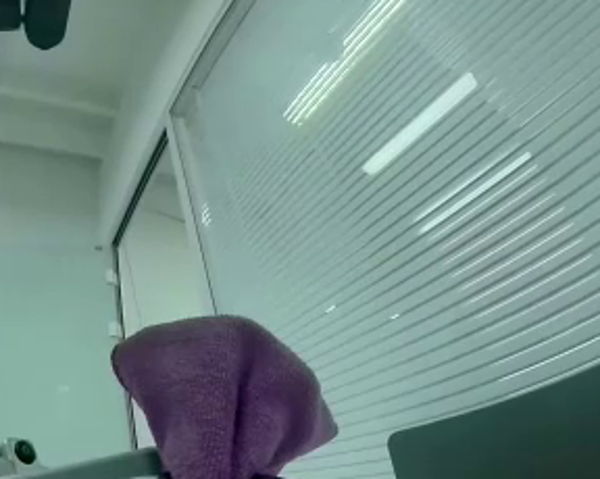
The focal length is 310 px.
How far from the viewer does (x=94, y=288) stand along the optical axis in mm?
1554

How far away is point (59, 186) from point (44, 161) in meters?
0.301

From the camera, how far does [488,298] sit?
42.1 centimetres

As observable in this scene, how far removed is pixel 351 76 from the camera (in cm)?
67.9

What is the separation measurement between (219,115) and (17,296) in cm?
140.8

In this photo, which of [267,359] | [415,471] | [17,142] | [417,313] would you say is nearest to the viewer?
[267,359]

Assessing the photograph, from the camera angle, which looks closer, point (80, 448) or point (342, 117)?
point (342, 117)

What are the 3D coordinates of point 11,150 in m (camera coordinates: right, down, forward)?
(-2.077, -0.820, 1.769)

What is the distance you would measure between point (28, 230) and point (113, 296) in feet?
2.364

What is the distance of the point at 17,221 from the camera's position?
147.6 cm

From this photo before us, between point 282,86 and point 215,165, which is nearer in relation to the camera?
point 282,86

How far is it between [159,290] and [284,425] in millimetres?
1902

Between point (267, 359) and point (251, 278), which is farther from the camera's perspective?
point (251, 278)

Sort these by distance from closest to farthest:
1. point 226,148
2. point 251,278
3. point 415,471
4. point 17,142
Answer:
point 415,471 < point 251,278 < point 226,148 < point 17,142

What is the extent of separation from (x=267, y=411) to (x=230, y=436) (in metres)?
0.016

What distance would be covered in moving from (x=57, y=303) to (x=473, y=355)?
71.61 inches

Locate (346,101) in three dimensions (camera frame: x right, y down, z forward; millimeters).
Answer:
(104, -287, 676)

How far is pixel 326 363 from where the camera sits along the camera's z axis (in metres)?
0.568

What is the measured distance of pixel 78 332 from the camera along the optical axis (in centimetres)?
133.5

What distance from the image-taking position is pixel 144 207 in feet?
5.388

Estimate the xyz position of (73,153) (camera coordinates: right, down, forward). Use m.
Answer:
(-1.698, -0.779, 2.084)

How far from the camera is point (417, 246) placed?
1.678ft

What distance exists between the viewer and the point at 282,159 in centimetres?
78.0
